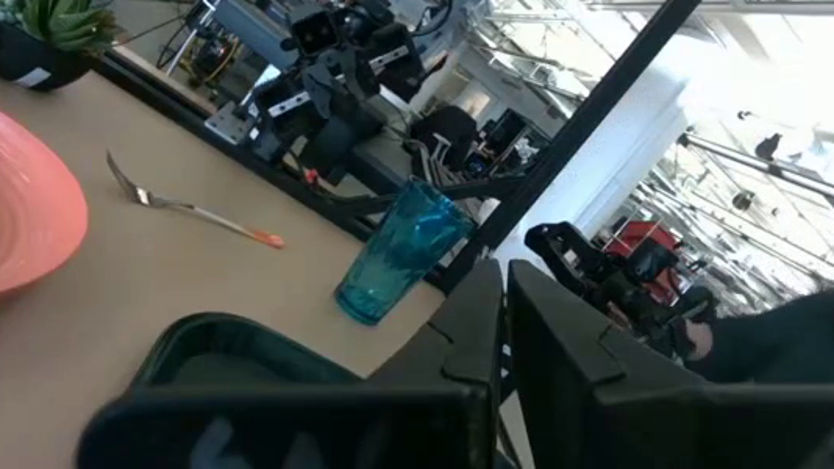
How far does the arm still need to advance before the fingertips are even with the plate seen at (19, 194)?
About 25.0 centimetres, forward only.
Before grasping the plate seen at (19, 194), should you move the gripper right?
No
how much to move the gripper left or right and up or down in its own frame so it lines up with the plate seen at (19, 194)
Move 33.7 centimetres to the left and 7.2 centimetres down.
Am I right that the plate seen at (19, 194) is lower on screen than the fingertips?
No.
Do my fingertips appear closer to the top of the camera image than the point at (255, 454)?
Yes.
